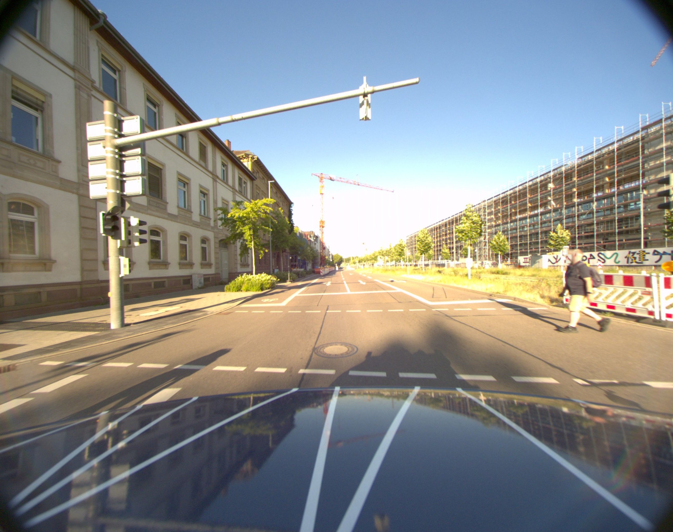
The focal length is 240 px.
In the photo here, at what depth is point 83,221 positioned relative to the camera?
370 inches

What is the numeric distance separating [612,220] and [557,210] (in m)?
11.2

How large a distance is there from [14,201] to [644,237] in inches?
2453

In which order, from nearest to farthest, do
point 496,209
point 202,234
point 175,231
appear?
1. point 175,231
2. point 202,234
3. point 496,209

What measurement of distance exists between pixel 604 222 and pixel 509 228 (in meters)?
20.5

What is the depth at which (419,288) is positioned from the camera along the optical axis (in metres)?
14.5

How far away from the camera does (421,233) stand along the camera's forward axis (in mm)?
27381

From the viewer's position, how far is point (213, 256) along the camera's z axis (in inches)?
761

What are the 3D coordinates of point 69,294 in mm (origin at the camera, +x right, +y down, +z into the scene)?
(-10090, 984, 8878)

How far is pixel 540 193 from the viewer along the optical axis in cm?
5130

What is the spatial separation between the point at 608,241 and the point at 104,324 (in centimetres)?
6219

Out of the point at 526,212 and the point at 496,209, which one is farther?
the point at 496,209

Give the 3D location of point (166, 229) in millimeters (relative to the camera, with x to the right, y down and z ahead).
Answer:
(-10281, -2348, 14151)

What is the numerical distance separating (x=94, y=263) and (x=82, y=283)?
92 cm

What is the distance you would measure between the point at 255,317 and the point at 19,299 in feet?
24.3

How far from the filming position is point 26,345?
5504 millimetres

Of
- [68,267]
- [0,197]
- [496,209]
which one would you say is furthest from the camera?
[496,209]

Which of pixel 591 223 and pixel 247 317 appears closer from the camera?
pixel 247 317

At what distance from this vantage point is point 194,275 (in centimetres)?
1628

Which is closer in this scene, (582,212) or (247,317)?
(247,317)

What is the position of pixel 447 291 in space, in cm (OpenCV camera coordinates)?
(590, 125, 1274)

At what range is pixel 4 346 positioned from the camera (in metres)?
5.41

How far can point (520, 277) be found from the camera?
22562 millimetres
